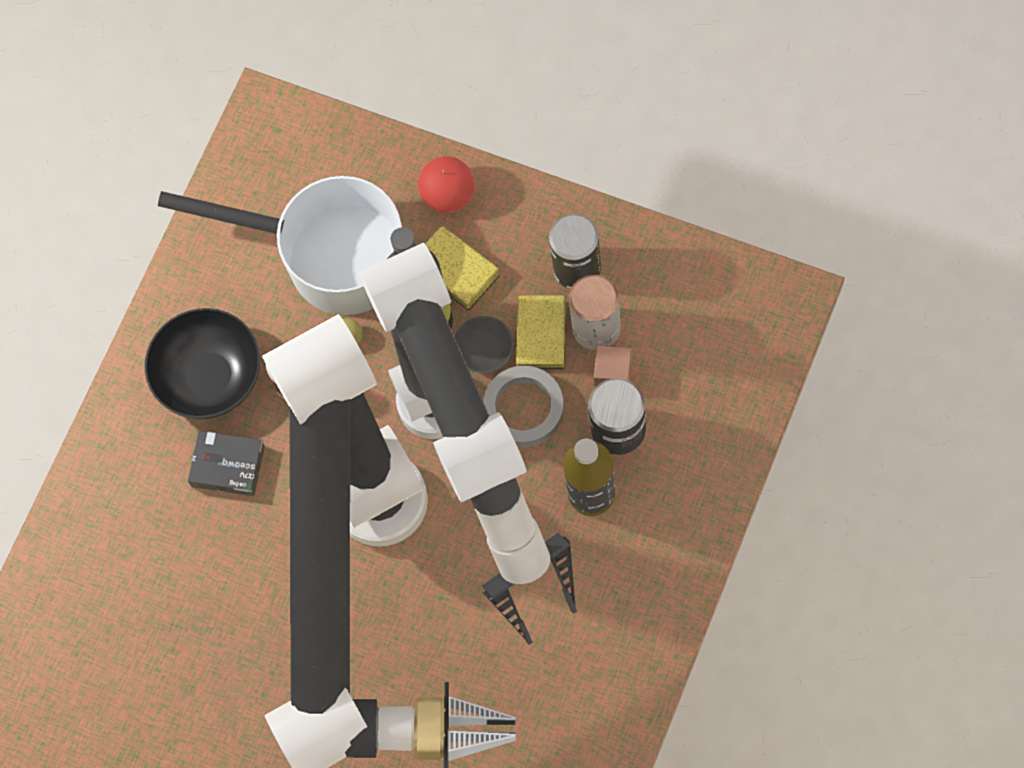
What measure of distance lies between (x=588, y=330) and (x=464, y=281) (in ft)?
0.67

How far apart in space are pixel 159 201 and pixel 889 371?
1431 mm

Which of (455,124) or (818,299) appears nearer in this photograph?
(818,299)

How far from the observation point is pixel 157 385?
131.15 inches

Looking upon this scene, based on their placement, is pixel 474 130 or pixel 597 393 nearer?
pixel 597 393

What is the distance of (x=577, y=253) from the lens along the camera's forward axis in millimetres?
3254

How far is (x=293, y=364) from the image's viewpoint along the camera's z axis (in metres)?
2.90

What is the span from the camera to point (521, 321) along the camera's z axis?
10.930 ft

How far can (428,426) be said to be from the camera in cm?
328.0

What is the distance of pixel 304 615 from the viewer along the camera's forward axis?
2.97m

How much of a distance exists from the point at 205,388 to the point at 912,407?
1.36 metres

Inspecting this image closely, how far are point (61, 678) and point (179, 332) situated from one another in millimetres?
497

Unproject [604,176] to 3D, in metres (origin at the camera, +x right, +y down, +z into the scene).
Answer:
(0.164, -0.368, 4.326)

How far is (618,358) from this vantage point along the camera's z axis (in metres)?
3.28

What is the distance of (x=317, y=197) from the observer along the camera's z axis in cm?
337.9

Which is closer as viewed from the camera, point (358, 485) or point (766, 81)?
point (358, 485)

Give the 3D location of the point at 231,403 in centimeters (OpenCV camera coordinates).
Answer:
(-38.2, 2.7, 332.8)
